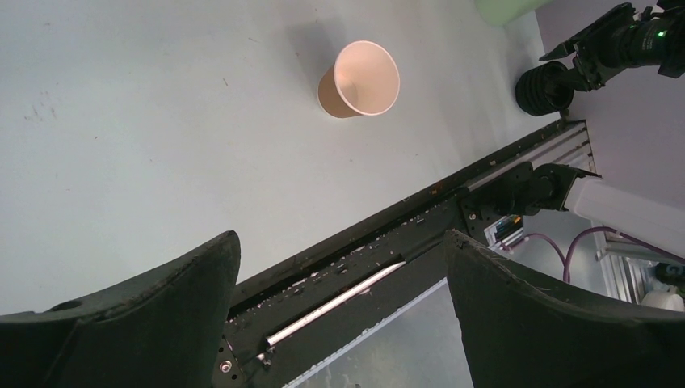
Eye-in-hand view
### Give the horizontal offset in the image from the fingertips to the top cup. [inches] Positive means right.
1.0

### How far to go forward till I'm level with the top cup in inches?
13.7

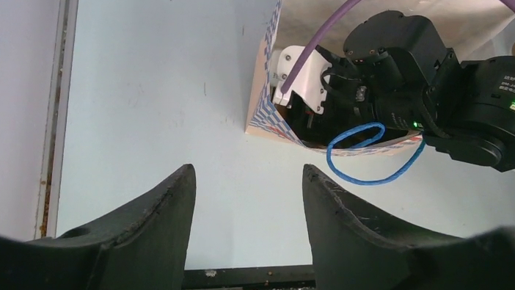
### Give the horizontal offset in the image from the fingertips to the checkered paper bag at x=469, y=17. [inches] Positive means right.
9.1

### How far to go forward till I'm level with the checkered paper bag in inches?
8.7

